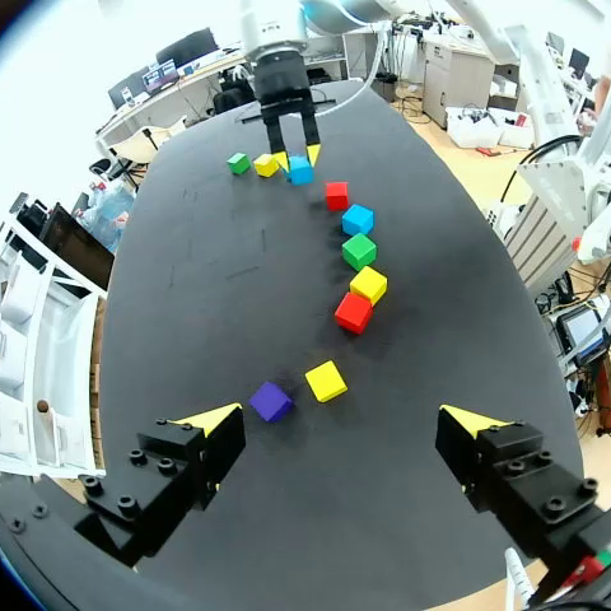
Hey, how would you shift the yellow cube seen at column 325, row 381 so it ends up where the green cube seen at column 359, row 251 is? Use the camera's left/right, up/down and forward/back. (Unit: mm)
38 to the right, 140 up, 54 forward
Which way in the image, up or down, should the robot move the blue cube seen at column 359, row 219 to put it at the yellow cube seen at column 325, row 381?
down
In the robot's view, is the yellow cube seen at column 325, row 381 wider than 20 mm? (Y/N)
Y.
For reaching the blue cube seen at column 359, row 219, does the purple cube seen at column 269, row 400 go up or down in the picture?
up
